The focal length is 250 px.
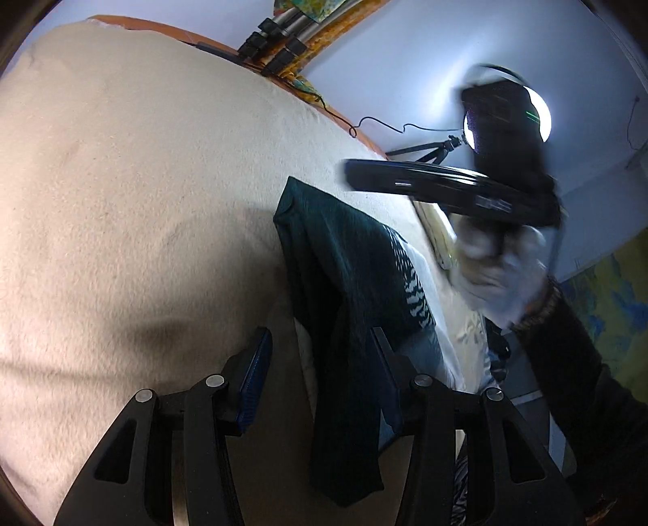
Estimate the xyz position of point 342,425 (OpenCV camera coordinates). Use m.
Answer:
(0.011, 0.077, 0.106)

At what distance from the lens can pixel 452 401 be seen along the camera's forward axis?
0.062 metres

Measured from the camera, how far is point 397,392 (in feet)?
0.242

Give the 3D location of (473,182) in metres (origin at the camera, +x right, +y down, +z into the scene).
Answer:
(0.082, -0.048, 0.109)

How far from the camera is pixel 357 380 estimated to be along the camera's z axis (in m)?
0.118

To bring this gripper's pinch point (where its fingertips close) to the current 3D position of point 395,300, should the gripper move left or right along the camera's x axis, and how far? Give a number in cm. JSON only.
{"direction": "right", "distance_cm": 5.5}

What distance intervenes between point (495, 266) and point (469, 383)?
335 mm

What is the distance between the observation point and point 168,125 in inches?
4.62

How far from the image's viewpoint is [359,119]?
456mm

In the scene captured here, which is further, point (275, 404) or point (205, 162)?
point (205, 162)

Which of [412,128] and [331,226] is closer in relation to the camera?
[331,226]

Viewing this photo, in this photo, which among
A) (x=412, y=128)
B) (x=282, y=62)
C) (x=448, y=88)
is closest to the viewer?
(x=282, y=62)

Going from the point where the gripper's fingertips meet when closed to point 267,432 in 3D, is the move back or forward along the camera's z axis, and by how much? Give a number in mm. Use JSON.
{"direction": "back", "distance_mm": 35}

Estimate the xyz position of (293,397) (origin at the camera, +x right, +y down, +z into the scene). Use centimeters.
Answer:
(-1.4, 6.4, 11.5)

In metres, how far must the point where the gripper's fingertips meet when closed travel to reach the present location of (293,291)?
0.029

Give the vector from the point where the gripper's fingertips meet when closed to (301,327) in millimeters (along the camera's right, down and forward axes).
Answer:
(-10, -4, 4)

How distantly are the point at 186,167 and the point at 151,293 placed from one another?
0.078 meters

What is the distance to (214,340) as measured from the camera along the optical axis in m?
0.099

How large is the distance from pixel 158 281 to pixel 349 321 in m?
0.096

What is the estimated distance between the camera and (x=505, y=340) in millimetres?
1089

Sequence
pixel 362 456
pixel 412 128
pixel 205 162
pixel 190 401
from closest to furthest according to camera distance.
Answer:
pixel 190 401 < pixel 362 456 < pixel 205 162 < pixel 412 128

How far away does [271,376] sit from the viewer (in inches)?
4.39

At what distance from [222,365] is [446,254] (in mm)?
488

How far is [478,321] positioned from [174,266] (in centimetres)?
81.2

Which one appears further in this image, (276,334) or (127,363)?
(276,334)

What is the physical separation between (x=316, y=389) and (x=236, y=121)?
8.09 inches

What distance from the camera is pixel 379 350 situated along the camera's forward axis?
100mm
